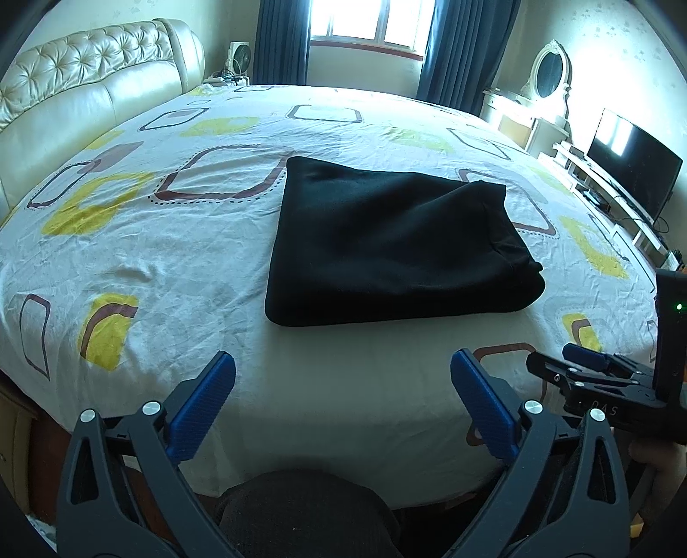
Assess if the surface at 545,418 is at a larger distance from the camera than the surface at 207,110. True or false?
False
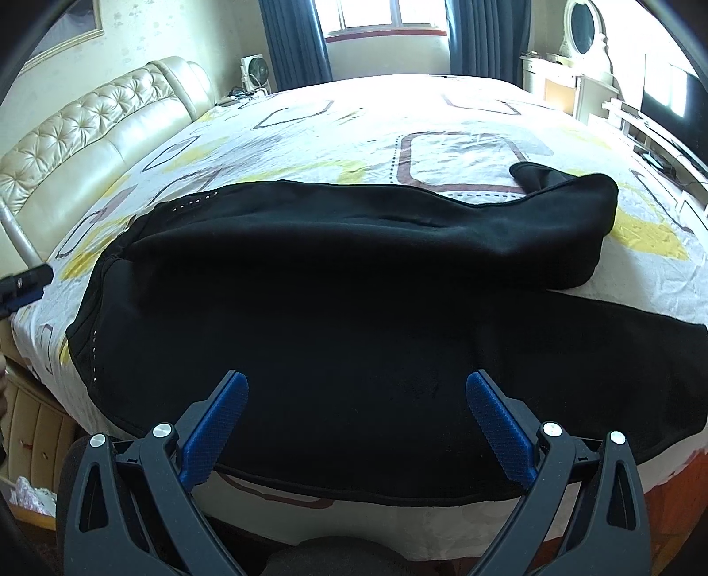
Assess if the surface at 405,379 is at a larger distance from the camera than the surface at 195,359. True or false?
False
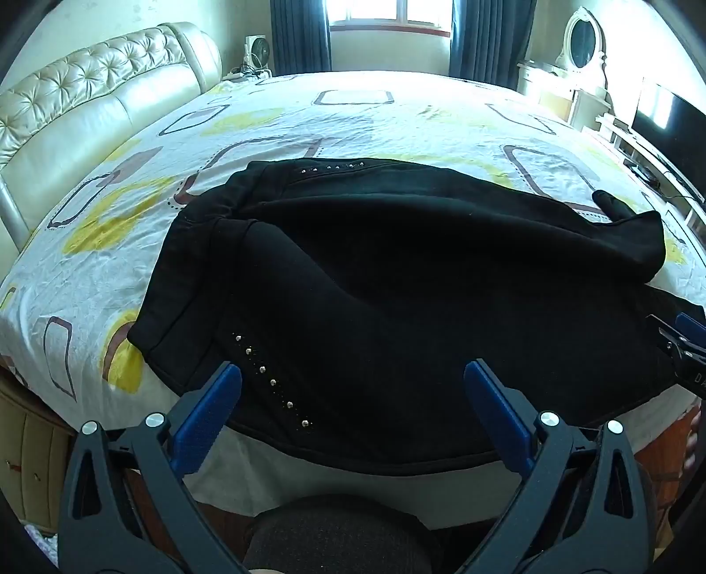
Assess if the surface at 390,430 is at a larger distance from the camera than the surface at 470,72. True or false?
False
